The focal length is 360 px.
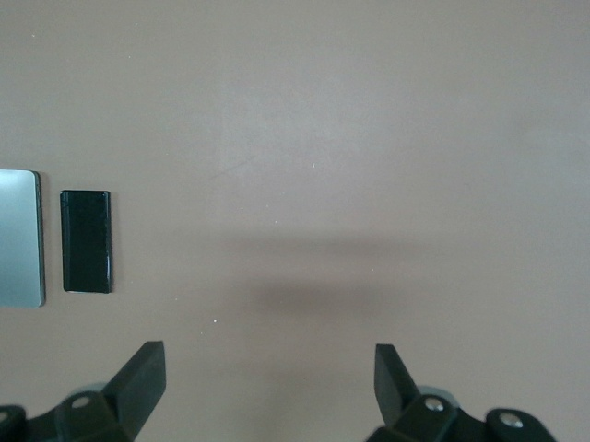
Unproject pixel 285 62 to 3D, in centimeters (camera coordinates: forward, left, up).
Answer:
(50.8, 1.7, 22.9)

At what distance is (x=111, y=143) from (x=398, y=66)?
434 mm

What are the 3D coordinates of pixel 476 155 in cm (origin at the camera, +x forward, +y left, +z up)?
(52.1, -26.3, 9.9)

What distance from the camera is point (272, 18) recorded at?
19.71 inches

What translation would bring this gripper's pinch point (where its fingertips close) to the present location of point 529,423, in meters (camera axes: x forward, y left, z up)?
(-0.070, -0.072, 0.007)

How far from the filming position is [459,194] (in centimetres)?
52.9

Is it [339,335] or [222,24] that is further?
[339,335]

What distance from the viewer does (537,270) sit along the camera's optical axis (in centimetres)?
54.2

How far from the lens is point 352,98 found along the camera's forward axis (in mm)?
513

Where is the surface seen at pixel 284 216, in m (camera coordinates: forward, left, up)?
(0.535, 0.019, 0.008)

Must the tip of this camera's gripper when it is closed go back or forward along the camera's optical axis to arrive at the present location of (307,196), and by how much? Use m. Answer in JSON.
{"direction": "forward", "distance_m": 0.368}

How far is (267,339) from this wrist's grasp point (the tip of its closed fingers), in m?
0.416

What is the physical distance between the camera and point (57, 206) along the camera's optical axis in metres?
0.537

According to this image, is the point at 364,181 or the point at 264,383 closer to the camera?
the point at 364,181

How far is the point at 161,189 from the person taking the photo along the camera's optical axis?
1.745 ft

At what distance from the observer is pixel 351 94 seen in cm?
51.2

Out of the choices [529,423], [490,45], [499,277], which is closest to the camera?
[529,423]

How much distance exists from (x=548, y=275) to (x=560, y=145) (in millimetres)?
197

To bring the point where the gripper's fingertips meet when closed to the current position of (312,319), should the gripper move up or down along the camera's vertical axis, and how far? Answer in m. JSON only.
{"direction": "down", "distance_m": 0.092}

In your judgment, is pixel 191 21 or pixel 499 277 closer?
pixel 191 21

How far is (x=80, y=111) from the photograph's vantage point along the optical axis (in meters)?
0.519

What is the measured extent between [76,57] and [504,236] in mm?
684

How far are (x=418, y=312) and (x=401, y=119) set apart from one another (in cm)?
29.5

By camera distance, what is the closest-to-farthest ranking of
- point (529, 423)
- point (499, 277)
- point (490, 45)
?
1. point (529, 423)
2. point (490, 45)
3. point (499, 277)

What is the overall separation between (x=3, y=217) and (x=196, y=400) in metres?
0.408

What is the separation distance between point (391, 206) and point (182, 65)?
36.7cm

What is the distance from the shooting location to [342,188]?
52.9 cm
